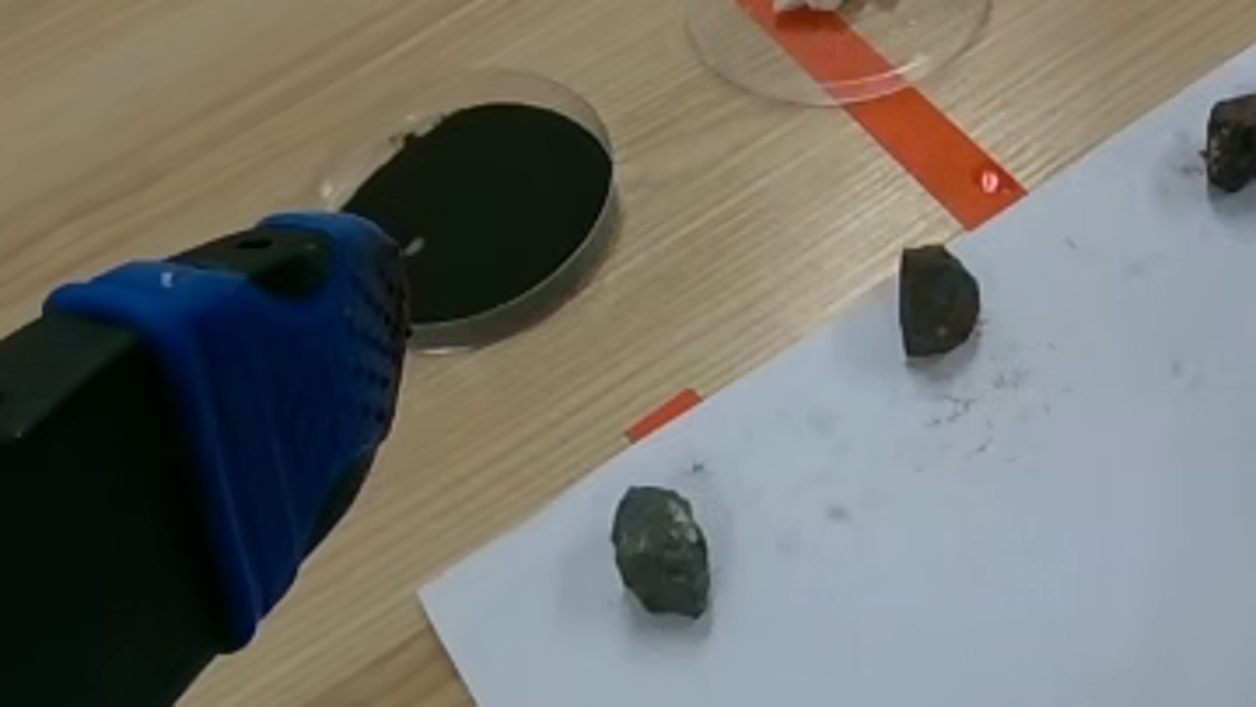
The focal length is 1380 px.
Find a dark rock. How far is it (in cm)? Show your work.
Position in the image: (655, 530)
Opposite edges: (661, 488), (661, 614)
Size in pixels = 614 - 488 = 126 px
Physical size ≈ 2.7 cm
Distance = focal length * physical size / size in pixels = 1380 * 2.7 / 126 = 29.6 cm
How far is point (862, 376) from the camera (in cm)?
33.6
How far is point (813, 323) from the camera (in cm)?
34.8
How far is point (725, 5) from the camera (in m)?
0.42
